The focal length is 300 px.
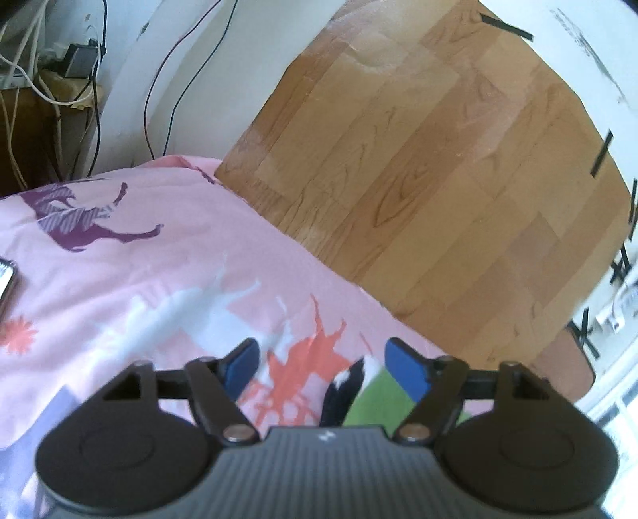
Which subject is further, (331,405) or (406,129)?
(406,129)

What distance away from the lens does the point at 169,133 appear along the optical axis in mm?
469

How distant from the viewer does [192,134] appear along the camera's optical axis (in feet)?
1.545

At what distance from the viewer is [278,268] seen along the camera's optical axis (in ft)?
1.271

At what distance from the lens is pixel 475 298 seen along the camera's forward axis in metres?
0.512

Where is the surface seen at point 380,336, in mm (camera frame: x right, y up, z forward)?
(79, -96, 430)

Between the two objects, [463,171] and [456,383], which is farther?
[463,171]

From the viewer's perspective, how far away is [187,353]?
7.83 inches

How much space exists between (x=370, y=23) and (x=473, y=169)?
0.300 m

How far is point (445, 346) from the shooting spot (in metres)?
0.556

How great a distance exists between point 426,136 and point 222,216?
33.7 centimetres

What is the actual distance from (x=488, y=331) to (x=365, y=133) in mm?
443

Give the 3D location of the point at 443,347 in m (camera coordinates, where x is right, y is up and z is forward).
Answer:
(0.237, -0.153, 0.558)

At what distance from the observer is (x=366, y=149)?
1.456 feet

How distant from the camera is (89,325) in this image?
0.153 meters

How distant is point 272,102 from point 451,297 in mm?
469

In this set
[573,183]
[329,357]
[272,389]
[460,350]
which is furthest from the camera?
[460,350]

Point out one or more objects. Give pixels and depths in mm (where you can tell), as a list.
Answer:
- sheet (160, 260): 247 mm
- phone (6, 284)
- green garment (375, 399)
